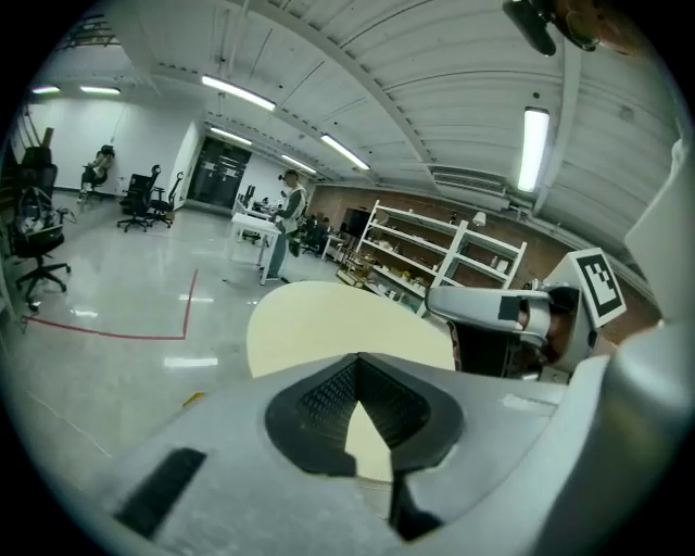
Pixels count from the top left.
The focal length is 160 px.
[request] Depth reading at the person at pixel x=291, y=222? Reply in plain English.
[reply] 6.8 feet from the camera.
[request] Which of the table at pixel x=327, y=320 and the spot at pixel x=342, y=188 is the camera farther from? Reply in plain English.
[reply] The spot at pixel x=342, y=188.
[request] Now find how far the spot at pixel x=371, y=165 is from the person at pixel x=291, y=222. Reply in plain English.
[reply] About 9.3 feet apart.
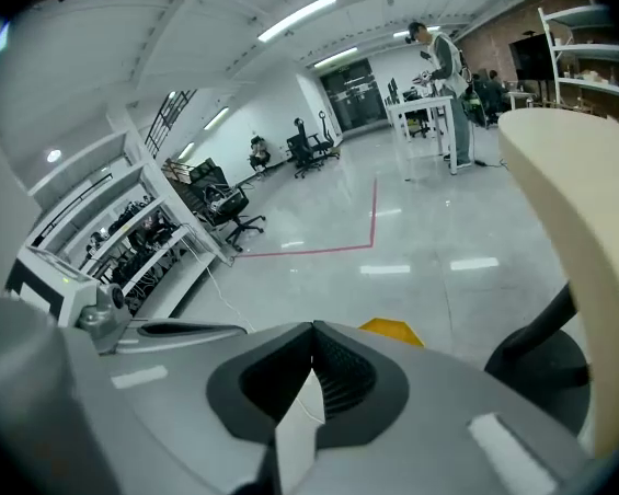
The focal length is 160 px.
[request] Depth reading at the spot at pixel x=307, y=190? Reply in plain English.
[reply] 8.5 feet from the camera.
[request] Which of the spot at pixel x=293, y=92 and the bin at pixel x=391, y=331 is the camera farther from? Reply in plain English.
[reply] The spot at pixel x=293, y=92.
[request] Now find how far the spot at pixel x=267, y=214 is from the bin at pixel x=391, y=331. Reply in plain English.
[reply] About 7.8 feet apart.
